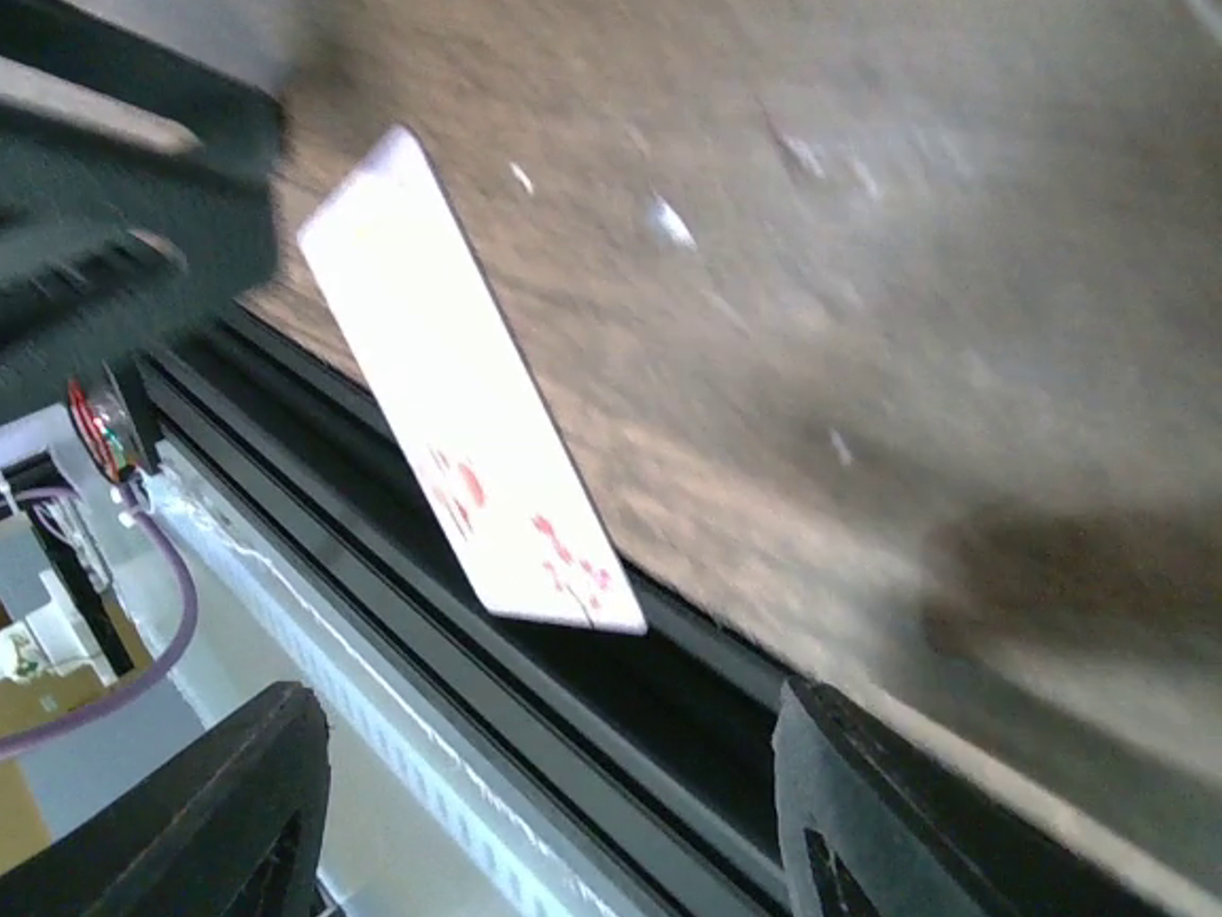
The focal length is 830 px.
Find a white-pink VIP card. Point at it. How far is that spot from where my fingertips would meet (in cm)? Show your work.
Where the fingertips would meet: at (552, 732), depth ≈ 9.5 cm
White-pink VIP card: at (399, 274), depth ≈ 14.2 cm
Forward = object depth - fingertip depth = 14.2 - 9.5 = 4.7 cm
Right of the fingertips ≈ -2.5 cm
Down from the fingertips ≈ -6.1 cm
Distance = sqrt(forward^2 + right^2 + down^2) = sqrt(4.7^2 + (-2.5)^2 + (-6.1)^2) = 8.1 cm
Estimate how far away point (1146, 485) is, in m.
0.07
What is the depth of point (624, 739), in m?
0.15
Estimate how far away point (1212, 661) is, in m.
0.07
